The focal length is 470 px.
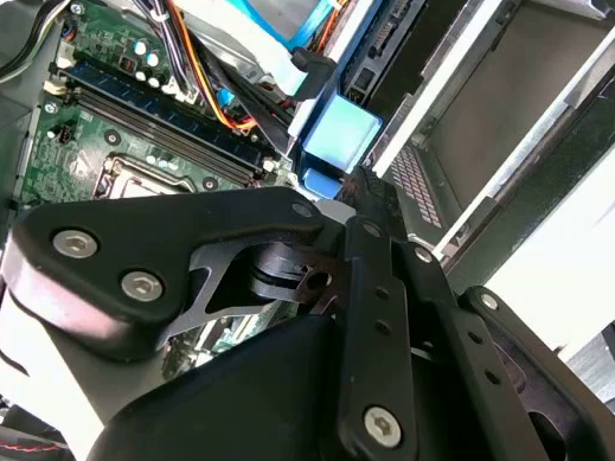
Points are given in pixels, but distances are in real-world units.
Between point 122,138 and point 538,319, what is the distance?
0.40m

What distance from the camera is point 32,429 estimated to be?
30.4cm

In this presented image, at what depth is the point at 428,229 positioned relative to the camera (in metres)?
0.22

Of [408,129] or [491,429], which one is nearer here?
[491,429]

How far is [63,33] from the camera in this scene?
29.9 centimetres

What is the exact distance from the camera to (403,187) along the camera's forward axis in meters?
0.25

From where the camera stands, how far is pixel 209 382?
2.73 inches

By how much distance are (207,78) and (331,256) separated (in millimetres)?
188

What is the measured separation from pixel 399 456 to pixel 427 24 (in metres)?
0.15

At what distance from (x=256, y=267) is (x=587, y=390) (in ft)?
0.26

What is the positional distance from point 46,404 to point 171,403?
27mm

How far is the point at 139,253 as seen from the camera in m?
0.08

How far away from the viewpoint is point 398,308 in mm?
94

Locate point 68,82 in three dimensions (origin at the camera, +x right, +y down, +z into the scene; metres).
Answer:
(-0.156, -0.097, 0.313)

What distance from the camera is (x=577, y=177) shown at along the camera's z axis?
17.3cm

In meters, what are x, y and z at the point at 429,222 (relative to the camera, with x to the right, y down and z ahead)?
(0.060, -0.004, 0.228)

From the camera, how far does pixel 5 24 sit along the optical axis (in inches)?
12.34

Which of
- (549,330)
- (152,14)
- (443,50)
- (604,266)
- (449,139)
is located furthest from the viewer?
(549,330)

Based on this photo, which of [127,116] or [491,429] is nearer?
[491,429]

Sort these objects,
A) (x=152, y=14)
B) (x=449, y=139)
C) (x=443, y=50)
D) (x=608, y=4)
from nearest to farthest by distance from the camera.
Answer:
(x=608, y=4) → (x=443, y=50) → (x=152, y=14) → (x=449, y=139)

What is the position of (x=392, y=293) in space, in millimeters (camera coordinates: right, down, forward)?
(18, 13, 98)

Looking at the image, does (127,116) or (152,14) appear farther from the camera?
(127,116)

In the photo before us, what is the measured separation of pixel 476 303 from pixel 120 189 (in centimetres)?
30.7
